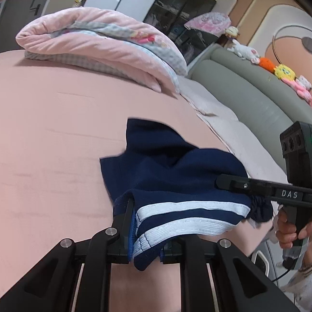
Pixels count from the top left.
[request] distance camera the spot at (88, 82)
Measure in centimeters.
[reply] 50.9 cm
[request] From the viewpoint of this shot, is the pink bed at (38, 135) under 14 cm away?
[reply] no
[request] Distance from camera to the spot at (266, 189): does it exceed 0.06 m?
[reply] yes
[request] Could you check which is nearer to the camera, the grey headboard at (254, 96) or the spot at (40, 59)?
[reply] the spot at (40, 59)
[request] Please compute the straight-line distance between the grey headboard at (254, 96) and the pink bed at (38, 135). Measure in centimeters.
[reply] 126.2 cm
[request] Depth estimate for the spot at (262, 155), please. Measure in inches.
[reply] 27.0 in
